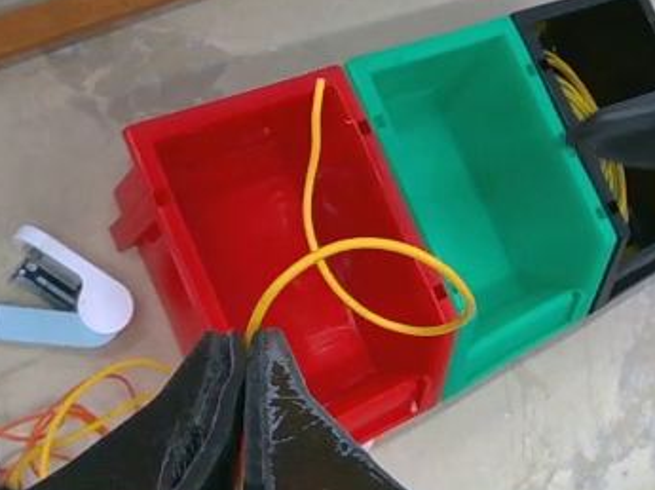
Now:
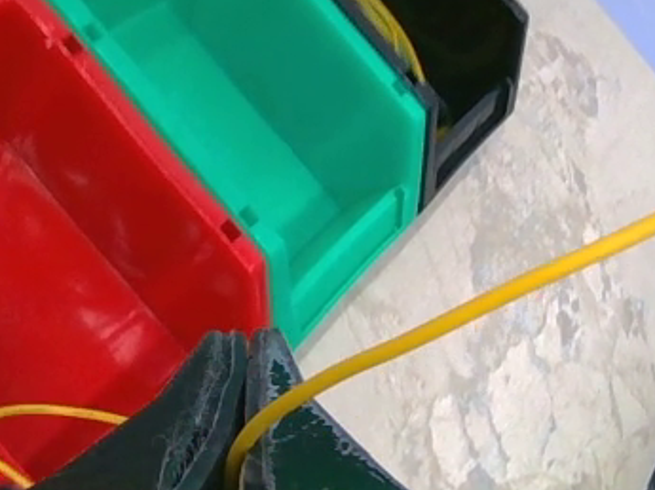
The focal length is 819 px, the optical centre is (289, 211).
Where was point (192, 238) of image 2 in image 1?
[406, 282]
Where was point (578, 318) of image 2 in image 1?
out of view
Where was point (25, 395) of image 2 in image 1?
hidden
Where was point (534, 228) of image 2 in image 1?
out of view
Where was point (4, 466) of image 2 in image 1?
hidden
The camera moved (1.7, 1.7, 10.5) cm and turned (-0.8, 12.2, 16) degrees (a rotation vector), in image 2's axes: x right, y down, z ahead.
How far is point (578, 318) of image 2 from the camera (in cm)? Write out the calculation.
Match in image 1: out of view, so can't triangulate
Depth ≈ 49.5 cm
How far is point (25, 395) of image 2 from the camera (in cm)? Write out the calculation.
Match in image 1: hidden, so can't triangulate
Depth ≈ 31.5 cm
